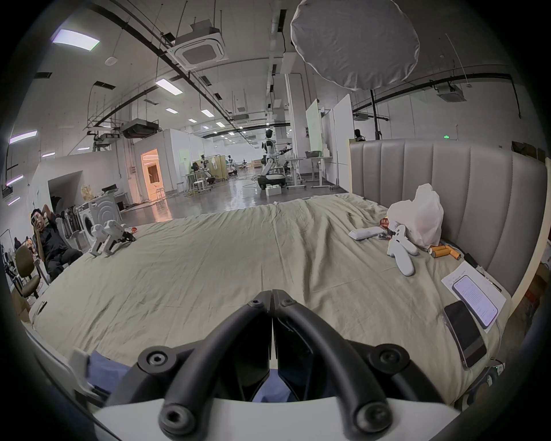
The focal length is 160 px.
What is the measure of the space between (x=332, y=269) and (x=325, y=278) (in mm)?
39

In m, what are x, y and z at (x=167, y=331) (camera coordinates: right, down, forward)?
(-0.228, 0.233, 0.242)

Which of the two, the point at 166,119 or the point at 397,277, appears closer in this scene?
the point at 397,277

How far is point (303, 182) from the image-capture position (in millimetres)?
4442

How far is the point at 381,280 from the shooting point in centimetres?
32.6

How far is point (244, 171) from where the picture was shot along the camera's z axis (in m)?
6.531

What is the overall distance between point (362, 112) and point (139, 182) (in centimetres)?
1171.1

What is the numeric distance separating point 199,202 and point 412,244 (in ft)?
14.550

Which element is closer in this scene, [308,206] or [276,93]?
[308,206]

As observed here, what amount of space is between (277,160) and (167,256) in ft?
13.871

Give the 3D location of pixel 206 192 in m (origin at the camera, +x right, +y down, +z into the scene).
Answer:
(-2.345, -0.954, 5.157)

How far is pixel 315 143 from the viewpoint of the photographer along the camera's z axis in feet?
12.208

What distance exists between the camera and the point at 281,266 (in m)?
0.443

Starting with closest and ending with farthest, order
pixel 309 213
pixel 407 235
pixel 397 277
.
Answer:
1. pixel 397 277
2. pixel 407 235
3. pixel 309 213

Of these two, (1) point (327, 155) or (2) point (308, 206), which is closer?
(2) point (308, 206)

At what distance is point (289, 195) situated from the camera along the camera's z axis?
10.800 feet

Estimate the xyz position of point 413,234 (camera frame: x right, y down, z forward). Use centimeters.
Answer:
(43.2, 4.2, 39.0)

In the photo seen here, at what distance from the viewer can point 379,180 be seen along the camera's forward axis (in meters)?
0.729

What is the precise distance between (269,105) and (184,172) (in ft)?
15.707

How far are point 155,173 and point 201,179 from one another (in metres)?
2.750

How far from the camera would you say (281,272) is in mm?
415

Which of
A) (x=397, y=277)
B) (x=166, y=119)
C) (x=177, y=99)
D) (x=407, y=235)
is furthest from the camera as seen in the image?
(x=166, y=119)

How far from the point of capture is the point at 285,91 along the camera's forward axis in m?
5.303
